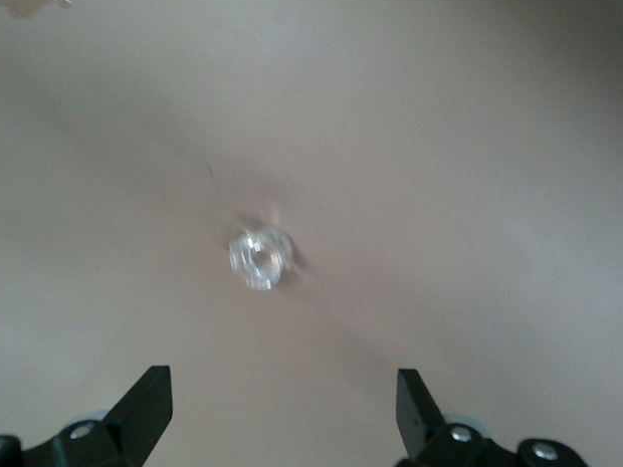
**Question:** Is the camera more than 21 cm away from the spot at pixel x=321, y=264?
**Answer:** Yes

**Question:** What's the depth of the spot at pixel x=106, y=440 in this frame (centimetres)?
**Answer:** Around 10.3 cm.

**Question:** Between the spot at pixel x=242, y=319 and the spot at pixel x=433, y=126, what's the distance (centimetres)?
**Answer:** Roughly 28.4 cm in a straight line.

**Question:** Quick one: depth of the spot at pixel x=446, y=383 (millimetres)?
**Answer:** 412 mm or so.

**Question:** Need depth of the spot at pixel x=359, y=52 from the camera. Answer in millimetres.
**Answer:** Looks like 361 mm.

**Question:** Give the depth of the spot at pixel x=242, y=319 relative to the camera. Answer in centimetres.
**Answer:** Looks like 43.5 cm.

